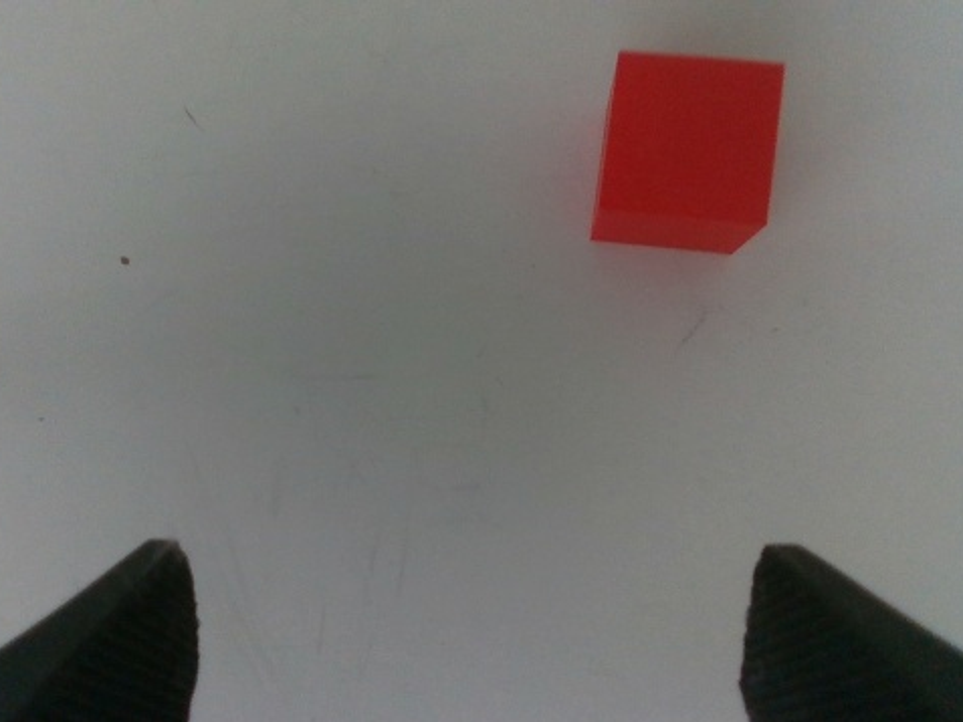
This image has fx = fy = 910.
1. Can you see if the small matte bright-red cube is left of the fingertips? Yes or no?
No.
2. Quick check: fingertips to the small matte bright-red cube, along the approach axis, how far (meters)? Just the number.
0.177
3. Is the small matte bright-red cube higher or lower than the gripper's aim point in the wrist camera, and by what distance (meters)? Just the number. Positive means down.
-0.047
